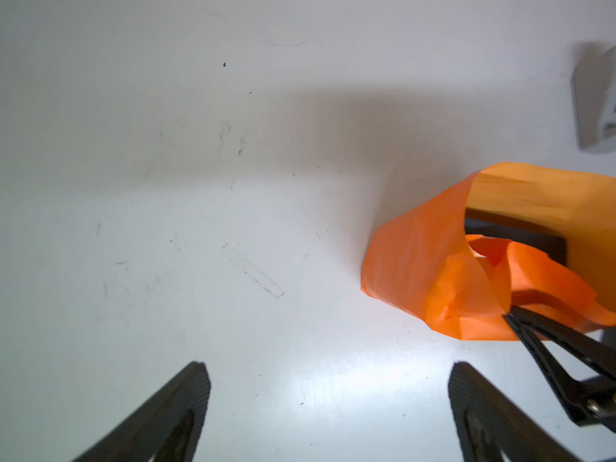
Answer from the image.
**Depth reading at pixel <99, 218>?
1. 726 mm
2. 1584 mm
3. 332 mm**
3

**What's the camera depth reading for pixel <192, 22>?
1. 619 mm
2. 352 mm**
2

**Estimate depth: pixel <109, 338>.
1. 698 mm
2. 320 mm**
2

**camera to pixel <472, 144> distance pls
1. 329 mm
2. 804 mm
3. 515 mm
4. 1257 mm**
1

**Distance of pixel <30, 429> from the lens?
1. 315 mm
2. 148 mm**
1

